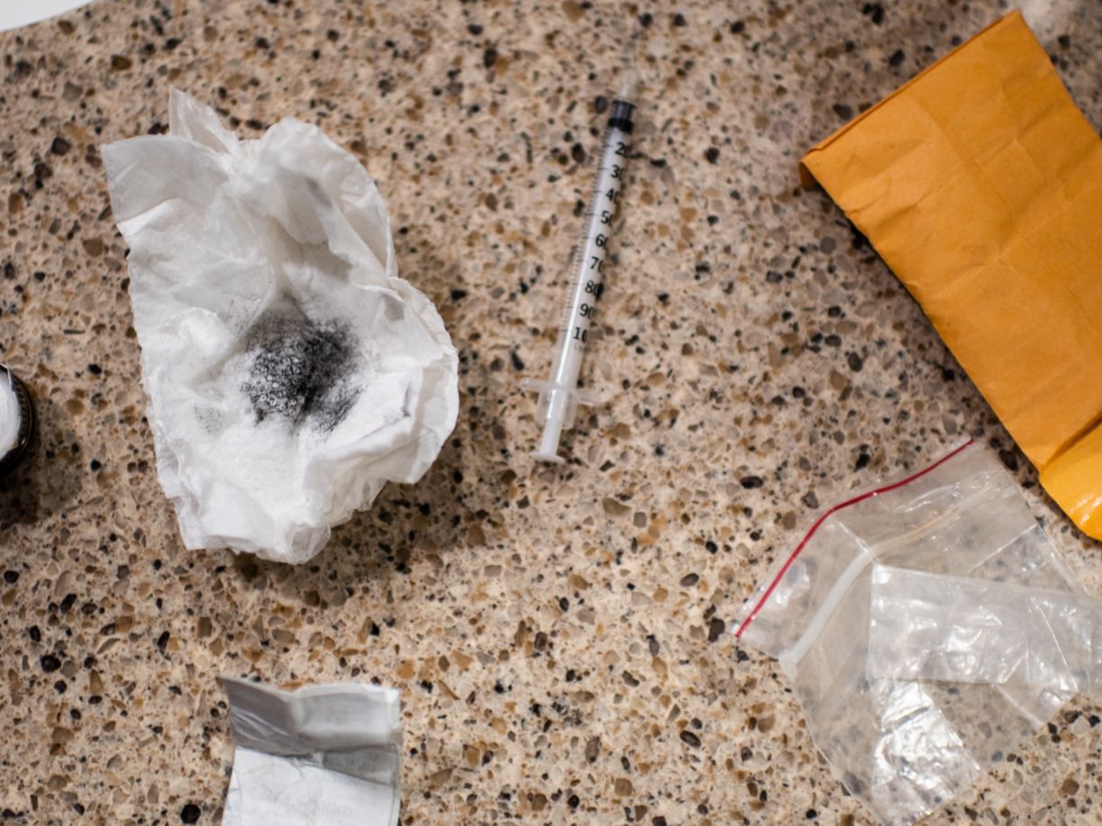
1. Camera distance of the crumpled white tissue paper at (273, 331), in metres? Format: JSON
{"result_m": 0.253}
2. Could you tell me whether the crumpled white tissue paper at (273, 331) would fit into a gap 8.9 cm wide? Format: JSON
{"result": true}
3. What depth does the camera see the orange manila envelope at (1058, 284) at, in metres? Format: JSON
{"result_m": 0.265}
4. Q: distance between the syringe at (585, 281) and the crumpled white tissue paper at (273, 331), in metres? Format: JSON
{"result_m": 0.070}
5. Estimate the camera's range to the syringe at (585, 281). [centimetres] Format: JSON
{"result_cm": 26.5}
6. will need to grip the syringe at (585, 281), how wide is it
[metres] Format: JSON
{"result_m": 0.007}
